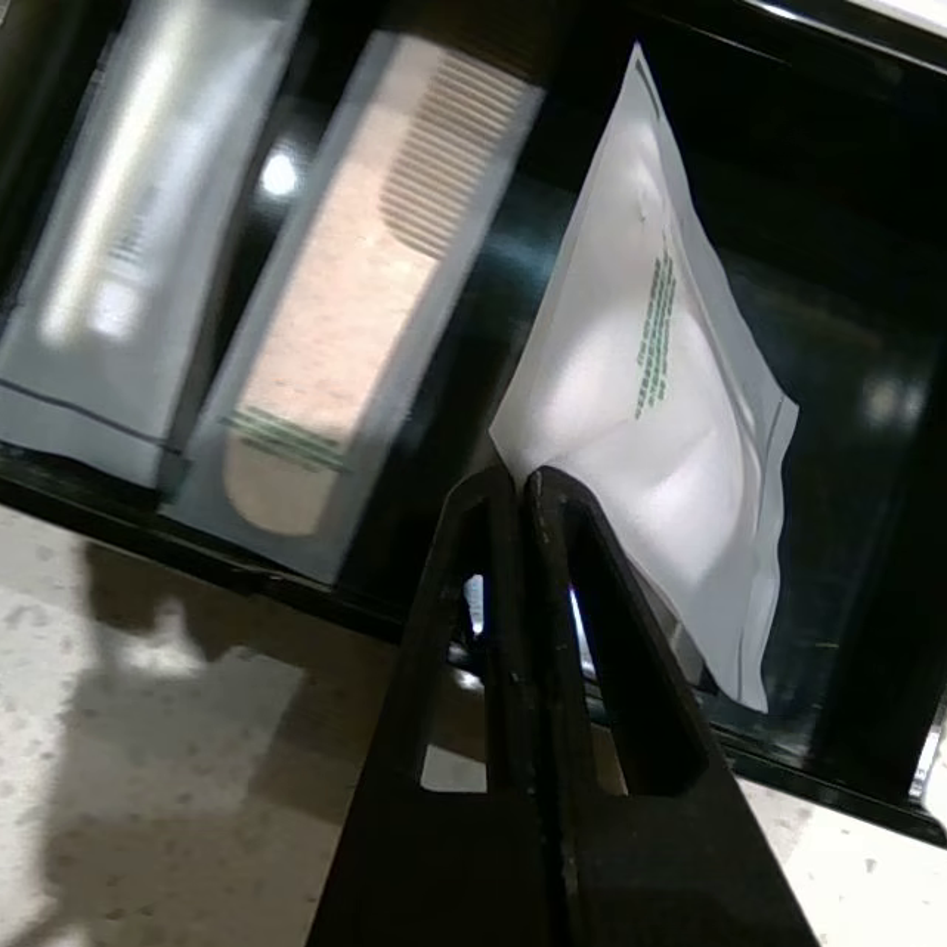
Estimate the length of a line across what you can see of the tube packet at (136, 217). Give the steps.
Physical span ~ 3.6 cm
Opposite edges: (57, 194), (226, 243)
Span in pixels = sqrt((226 - 57)**2 + (243 - 194)**2) = 176 px
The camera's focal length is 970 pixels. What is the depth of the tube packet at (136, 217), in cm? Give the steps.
Depth = focal length * physical span / span in pixels = 970 * 3.6 / 176 = 19.8 cm
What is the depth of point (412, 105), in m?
0.203
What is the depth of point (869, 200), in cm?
20.3
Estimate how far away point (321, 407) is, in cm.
20.2
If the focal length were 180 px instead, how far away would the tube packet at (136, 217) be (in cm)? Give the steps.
Depth = focal length * physical span / span in pixels = 180 * 3.6 / 176 = 3.7 cm
